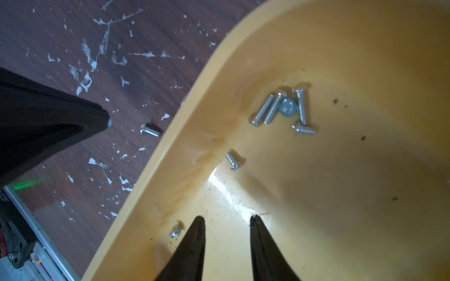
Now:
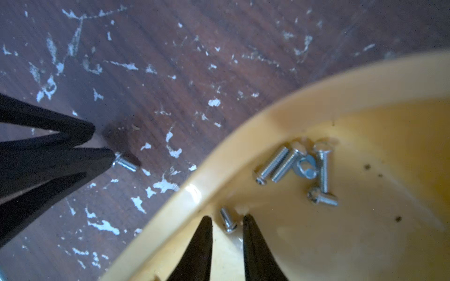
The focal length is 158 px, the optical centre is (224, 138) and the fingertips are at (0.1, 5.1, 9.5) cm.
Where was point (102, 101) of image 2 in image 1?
[128, 86]
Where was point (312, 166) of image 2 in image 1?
[292, 106]
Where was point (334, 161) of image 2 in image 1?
[309, 100]
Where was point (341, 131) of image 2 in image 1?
[311, 74]
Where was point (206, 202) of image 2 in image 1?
[214, 149]
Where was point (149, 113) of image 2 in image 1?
[166, 89]
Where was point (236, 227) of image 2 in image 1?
[239, 165]
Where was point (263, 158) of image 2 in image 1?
[256, 108]
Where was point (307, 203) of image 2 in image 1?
[293, 136]
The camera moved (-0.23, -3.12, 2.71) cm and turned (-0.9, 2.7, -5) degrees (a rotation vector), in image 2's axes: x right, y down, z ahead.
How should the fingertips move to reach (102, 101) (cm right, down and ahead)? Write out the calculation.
In image 1: (128, 86)
Lens distortion: small
Without the rotation = (128, 86) rotated by (0.9, -2.7, 5) degrees = (122, 73)
Shift in y = 73 - 101 = -28 px
Pixels from centre = 73 - 138 = -65 px
Depth = (focal length * move down - pixels from centre * move ahead) / shift = (158 * (-3.12) - (-65) * 2.71) / (-28) = (-492.96 - (-176.15)) / (-28) = -316.81 / (-28) = 11.3 cm
Right of the camera ~ -8.8 cm
Down from the camera ~ -2.4 cm
Offset = (right, down, depth) - fingertips = (-8.8, -2.4, 11.3) - (0.1, 5.1, 9.5) = (-8.9, -7.5, 1.8) cm
Between the fingers? no
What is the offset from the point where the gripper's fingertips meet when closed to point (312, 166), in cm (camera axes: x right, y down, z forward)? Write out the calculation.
In image 1: (292, 106)
Lens distortion: small, but non-square pixels can throw off triangulation
Estimated depth ~ 8.1 cm
Right of the camera = (x - centre x) * depth / focal length = (312 - 224) * 8.1 / 158 = 4.5 cm
Down from the camera = (y - centre y) * depth / focal length = (166 - 138) * 8.1 / 158 = 1.4 cm
Offset = (right, down, depth) - fingertips = (4.5, 1.4, 8.1) - (0.1, 5.1, 9.5) = (4.4, -3.7, -1.4) cm
Between the fingers? no
